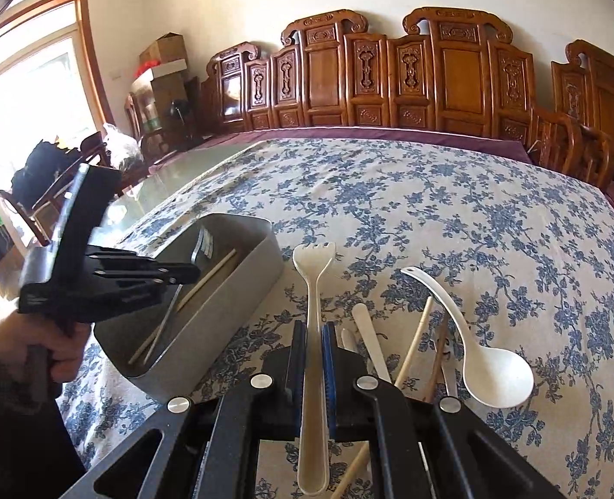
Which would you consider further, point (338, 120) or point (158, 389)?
point (338, 120)

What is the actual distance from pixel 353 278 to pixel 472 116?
1.12 m

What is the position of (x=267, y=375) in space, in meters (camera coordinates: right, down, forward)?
(-0.013, 0.040, 0.078)

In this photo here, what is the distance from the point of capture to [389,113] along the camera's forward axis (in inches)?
44.12

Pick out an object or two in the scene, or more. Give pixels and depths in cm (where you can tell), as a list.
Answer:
- white ladle spoon (484, 362): 15.8 cm
- tabletop (467, 215): 31.6 cm
- smaller white spoon (369, 340): 20.2 cm
- white plastic fork (313, 284)

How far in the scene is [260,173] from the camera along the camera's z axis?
1.819 ft

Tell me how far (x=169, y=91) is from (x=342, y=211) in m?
2.00

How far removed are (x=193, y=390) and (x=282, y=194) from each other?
13.35 inches

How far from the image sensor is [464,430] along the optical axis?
50mm

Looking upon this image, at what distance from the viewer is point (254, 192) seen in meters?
0.48

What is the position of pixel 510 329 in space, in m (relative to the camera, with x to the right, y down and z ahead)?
(0.181, 0.069, 0.178)

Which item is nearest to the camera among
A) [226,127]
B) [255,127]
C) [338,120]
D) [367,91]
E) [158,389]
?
[158,389]

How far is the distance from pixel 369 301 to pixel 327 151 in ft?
1.47

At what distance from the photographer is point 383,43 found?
38.01 inches

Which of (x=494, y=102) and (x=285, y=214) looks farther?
(x=494, y=102)

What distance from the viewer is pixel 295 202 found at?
40.6 cm

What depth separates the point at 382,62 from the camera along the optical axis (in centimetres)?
102.0

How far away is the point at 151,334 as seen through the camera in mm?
247
